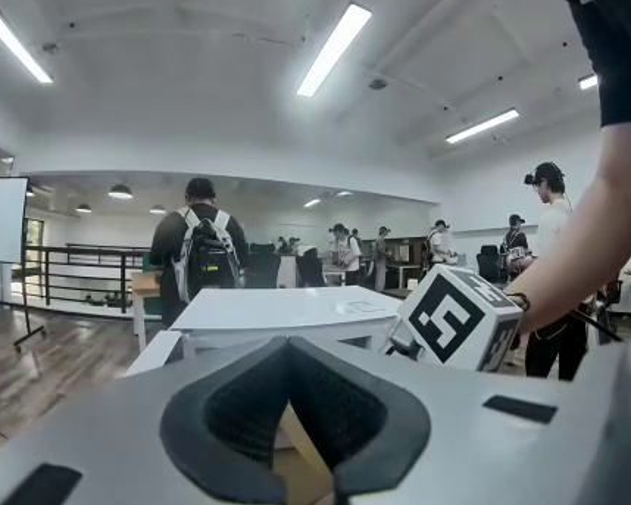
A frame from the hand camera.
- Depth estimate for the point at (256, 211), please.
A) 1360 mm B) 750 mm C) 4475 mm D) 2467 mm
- C
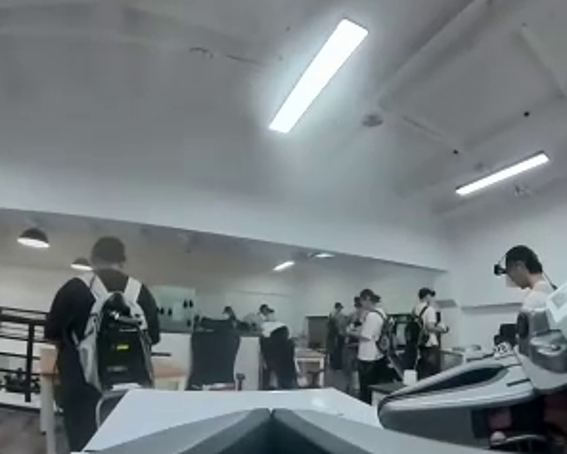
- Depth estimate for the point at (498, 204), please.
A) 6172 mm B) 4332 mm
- B
